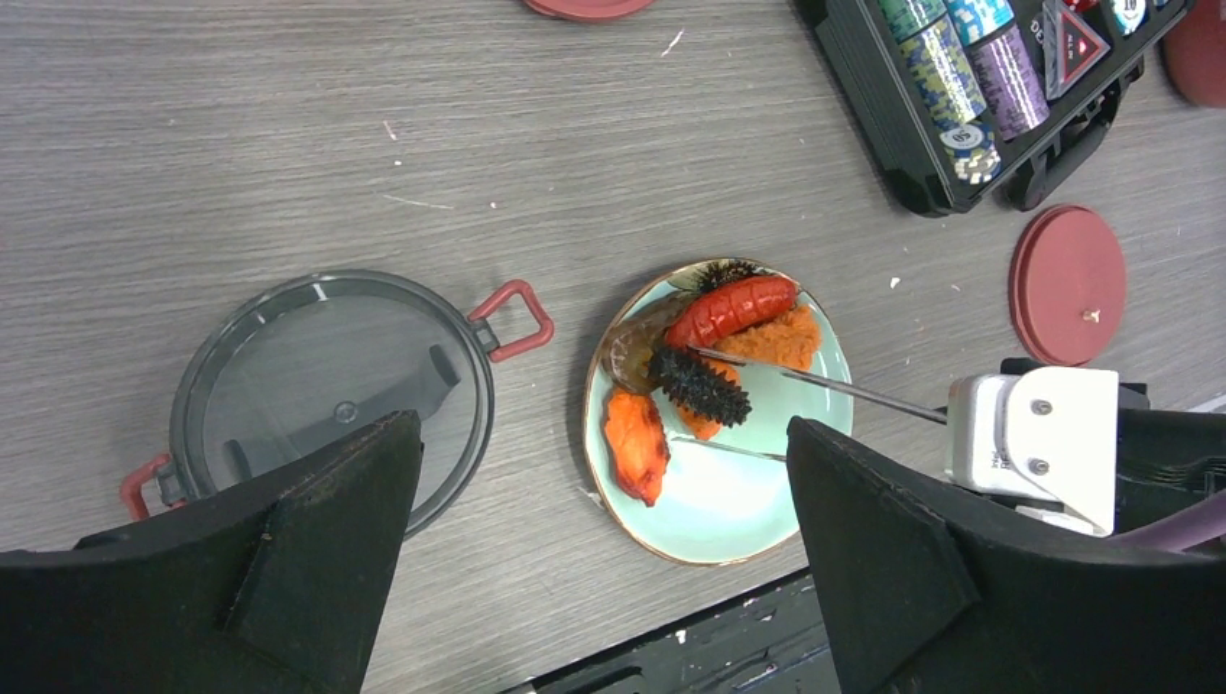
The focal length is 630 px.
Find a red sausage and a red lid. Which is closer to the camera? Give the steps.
Red sausage: pixel (746, 302), depth: about 38.2 cm
Red lid: pixel (1066, 275), depth: about 53.4 cm
Depths: 38.2 < 53.4
Answer: red sausage
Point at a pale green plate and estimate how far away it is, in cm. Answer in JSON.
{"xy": [722, 516], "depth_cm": 41.8}
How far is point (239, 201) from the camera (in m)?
0.314
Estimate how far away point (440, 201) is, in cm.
35.1
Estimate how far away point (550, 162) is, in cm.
37.3
